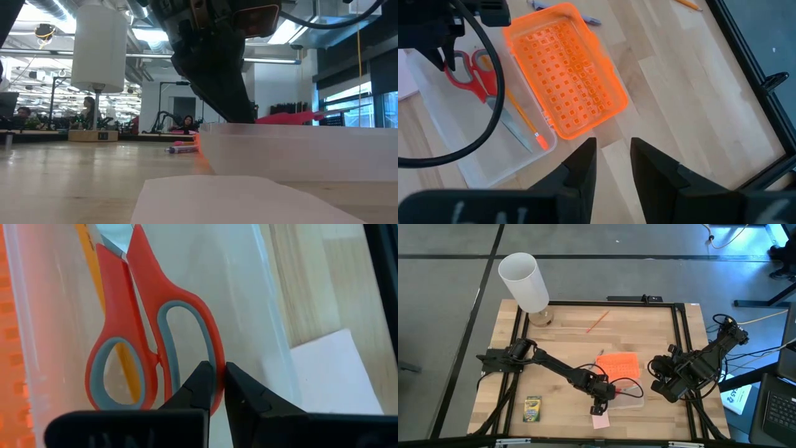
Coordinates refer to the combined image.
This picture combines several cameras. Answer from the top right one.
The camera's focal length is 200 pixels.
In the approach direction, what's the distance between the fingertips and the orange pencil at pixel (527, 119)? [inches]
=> I'd say 8.4 in.
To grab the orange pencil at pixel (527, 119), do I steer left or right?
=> Left.
